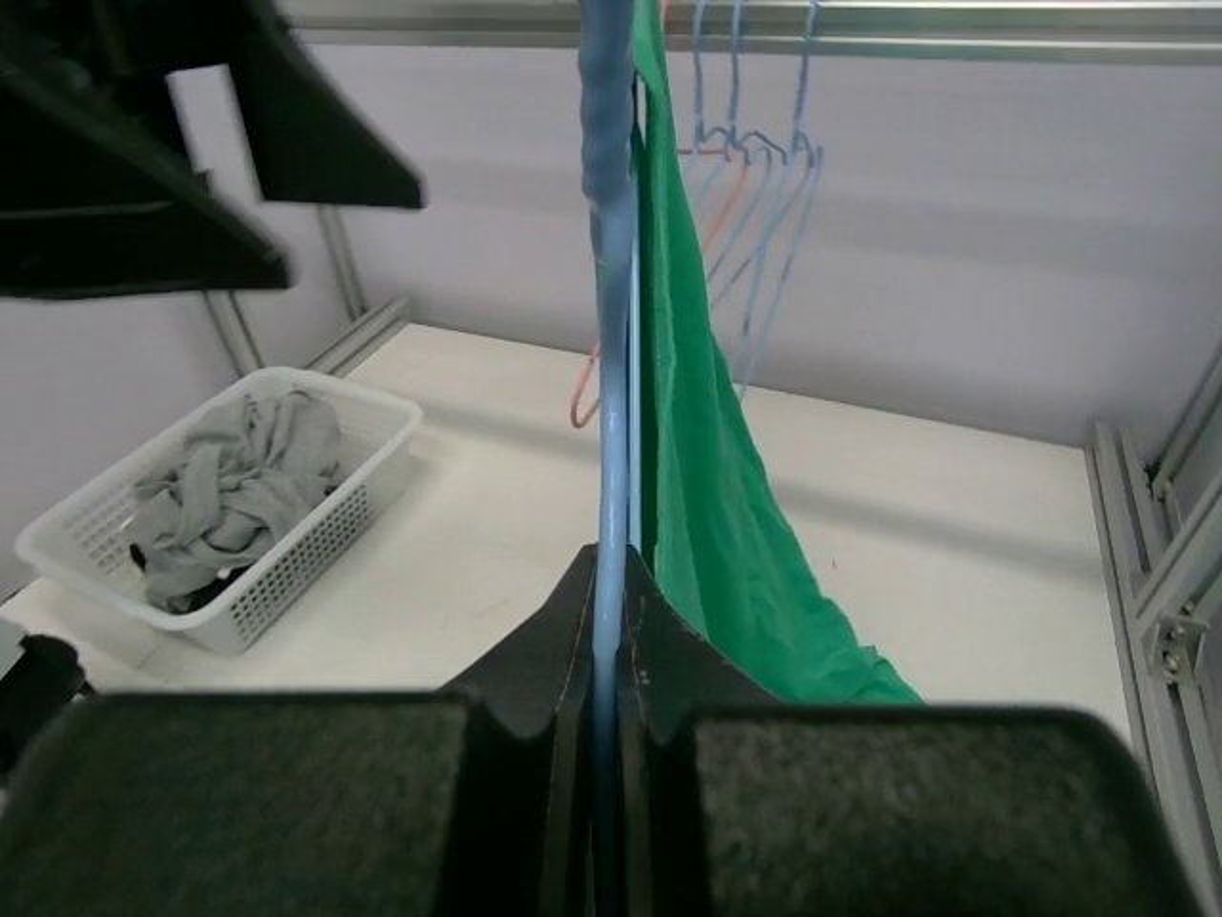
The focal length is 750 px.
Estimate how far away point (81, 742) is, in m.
0.033
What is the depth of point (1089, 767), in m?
0.031
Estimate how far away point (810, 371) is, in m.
1.011
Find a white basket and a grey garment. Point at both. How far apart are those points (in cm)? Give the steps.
White basket: at (73, 545), depth ≈ 75.8 cm
Grey garment: at (256, 467), depth ≈ 74.1 cm
Difference in the image plane ≈ 21.5 cm
Depth difference = 75.8 - 74.1 = 1.7 cm
Straight-line distance = √(difference in the image plane² + depth difference²) = √(21.5² + 1.7²) = 21.6 cm
